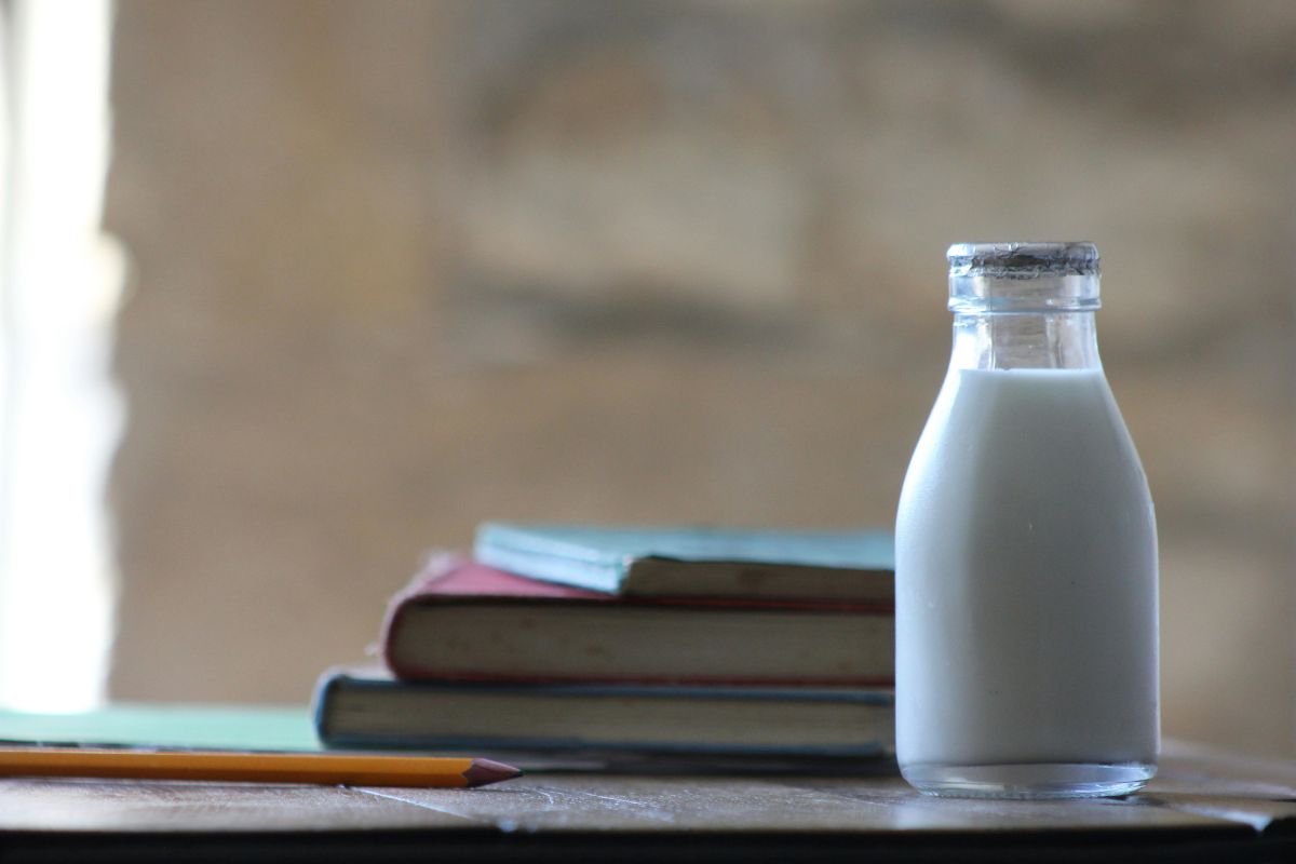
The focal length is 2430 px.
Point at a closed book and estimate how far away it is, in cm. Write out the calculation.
Position in the image: (598, 716)
Edge pixels: (315, 713), (890, 725)
Size in pixels = √((890 - 315)² + (725 - 713)²) = 575 px
Physical size ≈ 16.4 cm
Depth = focal length × physical size / size in pixels = 2430 × 16.4 / 575 = 69.3 cm
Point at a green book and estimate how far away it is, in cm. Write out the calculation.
Position in the image: (694, 561)
Edge pixels: (473, 550), (893, 569)
Size in pixels = √((893 - 473)² + (569 - 550)²) = 420 px
Physical size ≈ 12.3 cm
Depth = focal length × physical size / size in pixels = 2430 × 12.3 / 420 = 71.2 cm
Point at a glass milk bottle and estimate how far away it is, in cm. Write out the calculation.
Position in the image: (1024, 550)
Edge pixels: (1024, 246), (1028, 794)
Size in pixels = √((1028 - 1024)² + (794 - 246)²) = 548 px
Physical size ≈ 13.5 cm
Depth = focal length × physical size / size in pixels = 2430 × 13.5 / 548 = 59.9 cm
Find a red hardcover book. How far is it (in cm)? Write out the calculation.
Position in the image: (626, 634)
Edge pixels: (385, 622), (890, 649)
Size in pixels = √((890 - 385)² + (649 - 622)²) = 506 px
Physical size ≈ 14.3 cm
Depth = focal length × physical size / size in pixels = 2430 × 14.3 / 506 = 68.7 cm
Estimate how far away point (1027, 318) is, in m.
0.613
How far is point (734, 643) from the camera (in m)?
0.692
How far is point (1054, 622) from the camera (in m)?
0.592
